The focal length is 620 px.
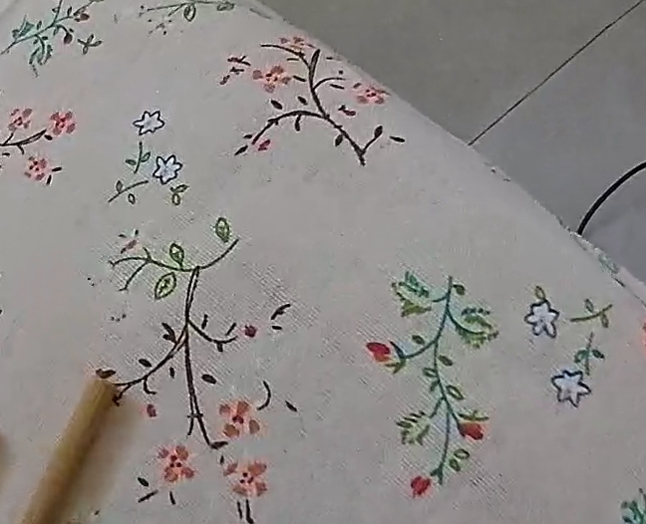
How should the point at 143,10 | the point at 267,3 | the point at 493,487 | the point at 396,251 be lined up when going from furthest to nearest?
the point at 267,3 > the point at 143,10 > the point at 396,251 > the point at 493,487

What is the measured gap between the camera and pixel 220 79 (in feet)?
0.603

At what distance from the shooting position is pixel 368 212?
0.165 metres

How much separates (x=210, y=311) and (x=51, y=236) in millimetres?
58

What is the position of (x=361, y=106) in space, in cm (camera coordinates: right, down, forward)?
(1.3, -4.6, 17.7)

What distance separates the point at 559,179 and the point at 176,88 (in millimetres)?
346

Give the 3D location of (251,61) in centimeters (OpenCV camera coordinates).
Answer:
(-1.9, -6.3, 18.5)

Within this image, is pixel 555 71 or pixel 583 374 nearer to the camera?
pixel 583 374

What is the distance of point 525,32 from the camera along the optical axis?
494mm

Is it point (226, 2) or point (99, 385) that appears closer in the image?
point (99, 385)

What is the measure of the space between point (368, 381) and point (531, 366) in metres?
0.043

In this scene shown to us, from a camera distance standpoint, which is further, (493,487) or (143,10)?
(143,10)

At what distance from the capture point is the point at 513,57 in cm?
48.6

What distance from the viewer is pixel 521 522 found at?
137mm

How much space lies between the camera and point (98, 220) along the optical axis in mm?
174

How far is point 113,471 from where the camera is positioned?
149mm

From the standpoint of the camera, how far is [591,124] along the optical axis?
461 millimetres

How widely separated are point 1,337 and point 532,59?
0.467m

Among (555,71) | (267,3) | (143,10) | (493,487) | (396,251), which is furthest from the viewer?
(267,3)

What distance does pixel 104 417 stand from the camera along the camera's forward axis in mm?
154

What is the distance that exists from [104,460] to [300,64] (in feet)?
0.430

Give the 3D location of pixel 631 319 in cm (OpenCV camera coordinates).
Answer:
(8.4, 1.1, 15.0)

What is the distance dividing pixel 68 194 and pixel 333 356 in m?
0.095
